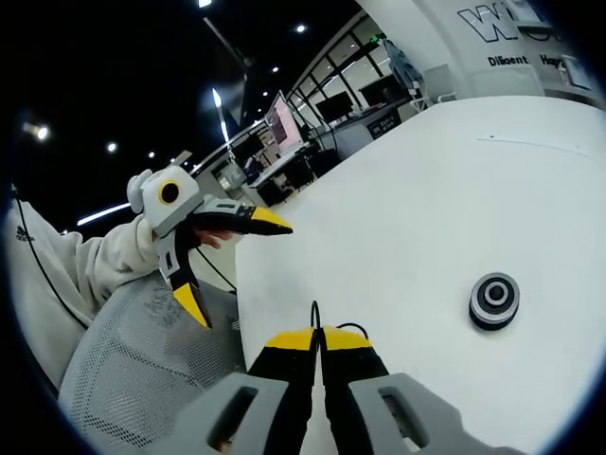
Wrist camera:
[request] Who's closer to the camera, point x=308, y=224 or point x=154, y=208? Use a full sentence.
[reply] When point x=308, y=224 and point x=154, y=208 are compared by distance to the camera, the closer is point x=154, y=208.
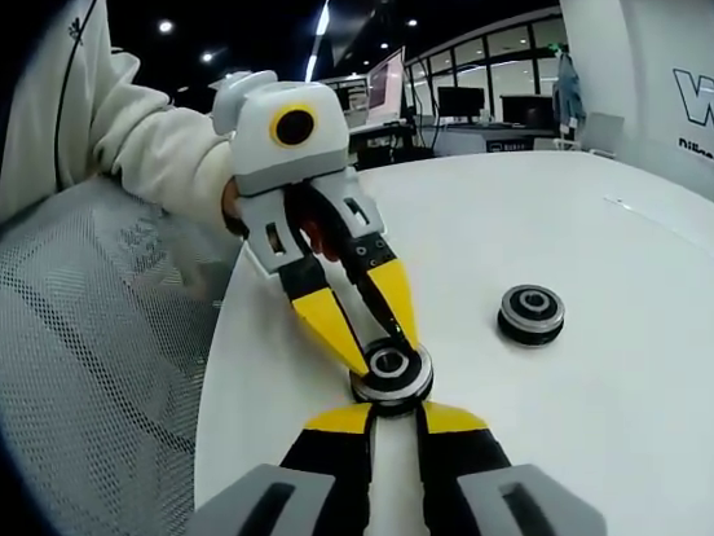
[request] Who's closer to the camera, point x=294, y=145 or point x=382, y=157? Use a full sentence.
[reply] When point x=294, y=145 and point x=382, y=157 are compared by distance to the camera, the closer is point x=294, y=145.
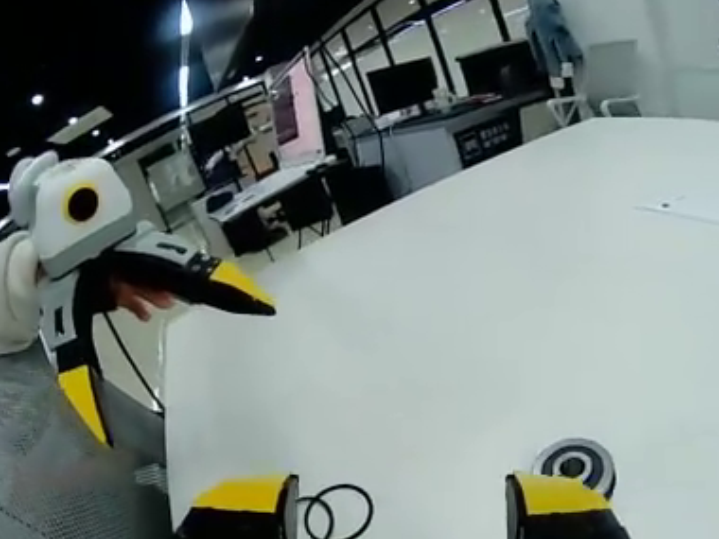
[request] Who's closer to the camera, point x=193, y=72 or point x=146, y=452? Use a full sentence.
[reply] When point x=193, y=72 and point x=146, y=452 are compared by distance to the camera, the closer is point x=146, y=452.
